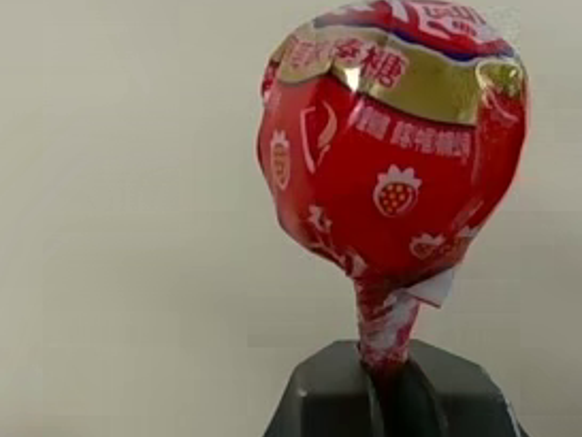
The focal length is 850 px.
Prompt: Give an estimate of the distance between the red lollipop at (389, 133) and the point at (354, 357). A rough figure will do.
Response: 1 inch

